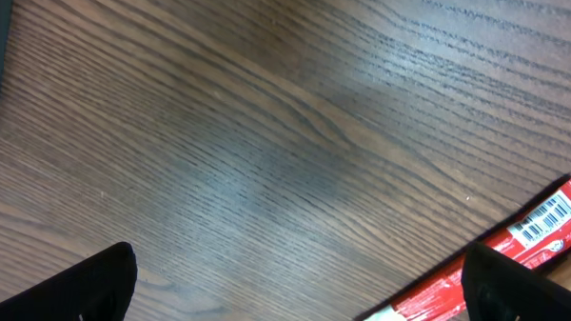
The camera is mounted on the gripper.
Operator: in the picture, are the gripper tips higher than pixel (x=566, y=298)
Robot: Yes.
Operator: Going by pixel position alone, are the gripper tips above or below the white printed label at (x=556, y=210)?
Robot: Below.
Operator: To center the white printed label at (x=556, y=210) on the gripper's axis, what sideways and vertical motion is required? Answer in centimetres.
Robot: 14.0 centimetres to the right, 2.8 centimetres down.
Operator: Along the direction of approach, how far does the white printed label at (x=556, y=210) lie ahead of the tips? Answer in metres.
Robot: About 0.062 metres.
